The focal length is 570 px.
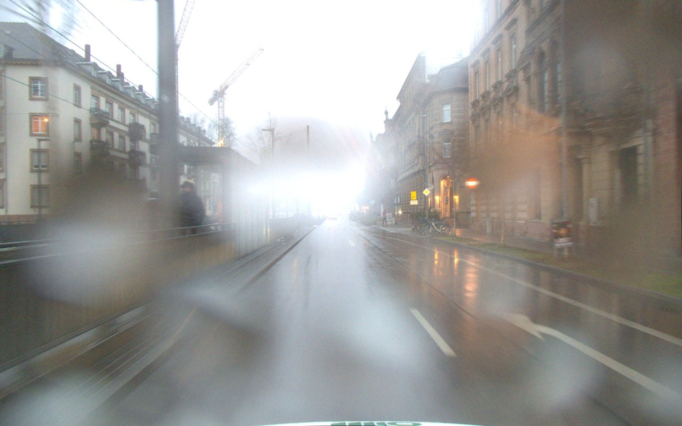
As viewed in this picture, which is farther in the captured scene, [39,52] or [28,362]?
[39,52]

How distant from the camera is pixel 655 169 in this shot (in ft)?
60.9

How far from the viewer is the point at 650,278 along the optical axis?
12929 millimetres

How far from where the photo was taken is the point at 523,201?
32.0 meters

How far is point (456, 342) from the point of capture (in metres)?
6.94

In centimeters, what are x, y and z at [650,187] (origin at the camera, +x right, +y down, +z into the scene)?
(993, -70, 1876)

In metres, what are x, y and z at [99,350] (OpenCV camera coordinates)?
(-2.26, 1.23, 5.26)

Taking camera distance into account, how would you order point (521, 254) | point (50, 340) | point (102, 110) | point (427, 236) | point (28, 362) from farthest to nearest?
point (102, 110) > point (427, 236) > point (521, 254) > point (50, 340) > point (28, 362)

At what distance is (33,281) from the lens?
14.2 ft

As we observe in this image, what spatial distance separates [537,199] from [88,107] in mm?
47091

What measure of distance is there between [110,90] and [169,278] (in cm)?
6166

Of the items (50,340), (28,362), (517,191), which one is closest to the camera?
(28,362)

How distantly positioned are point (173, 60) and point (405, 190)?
122ft

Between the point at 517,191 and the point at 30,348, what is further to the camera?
the point at 517,191

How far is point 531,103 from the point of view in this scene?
26645 mm

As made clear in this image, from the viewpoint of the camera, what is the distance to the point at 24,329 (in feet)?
13.9

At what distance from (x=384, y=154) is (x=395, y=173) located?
243cm

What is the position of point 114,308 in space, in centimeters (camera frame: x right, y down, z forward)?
(-242, 98, 597)

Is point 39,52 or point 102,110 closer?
point 39,52

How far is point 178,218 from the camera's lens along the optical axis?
381 inches

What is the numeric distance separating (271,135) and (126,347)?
2151 cm

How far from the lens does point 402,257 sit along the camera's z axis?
1818 inches

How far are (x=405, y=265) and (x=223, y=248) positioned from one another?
3519cm
